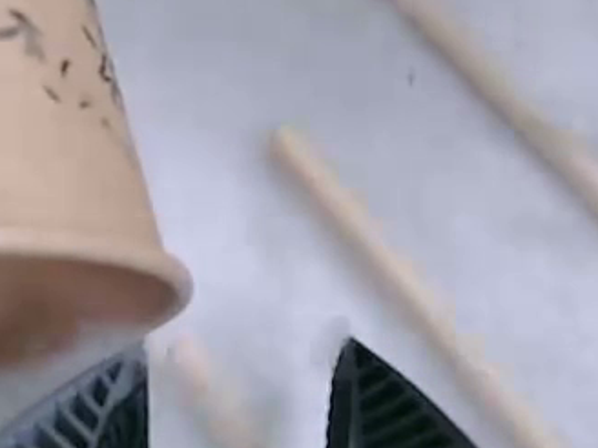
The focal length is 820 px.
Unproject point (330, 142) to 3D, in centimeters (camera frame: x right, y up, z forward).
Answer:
(0.6, 1.5, 15.0)

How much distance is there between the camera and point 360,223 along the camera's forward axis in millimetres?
146

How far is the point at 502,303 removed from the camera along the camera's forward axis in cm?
14.7

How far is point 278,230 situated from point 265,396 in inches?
1.14

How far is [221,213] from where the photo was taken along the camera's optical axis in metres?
0.147

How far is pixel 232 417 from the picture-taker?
0.462ft

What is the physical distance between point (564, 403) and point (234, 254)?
2.37 inches

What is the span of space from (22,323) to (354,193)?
2.47 inches

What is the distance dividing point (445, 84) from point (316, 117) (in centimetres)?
2.4

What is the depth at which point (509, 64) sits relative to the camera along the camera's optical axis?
0.154 meters

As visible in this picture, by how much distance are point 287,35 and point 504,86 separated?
0.130 ft

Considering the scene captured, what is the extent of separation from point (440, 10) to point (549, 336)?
6.1 centimetres

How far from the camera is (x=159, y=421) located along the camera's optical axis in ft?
0.460

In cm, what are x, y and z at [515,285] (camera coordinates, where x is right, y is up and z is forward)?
(3.7, -1.0, 14.7)

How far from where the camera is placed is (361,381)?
0.392ft

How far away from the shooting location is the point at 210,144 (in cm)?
14.9

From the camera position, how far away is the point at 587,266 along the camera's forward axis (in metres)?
0.148

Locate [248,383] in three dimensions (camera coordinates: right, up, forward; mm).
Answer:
(-9, -28, 142)
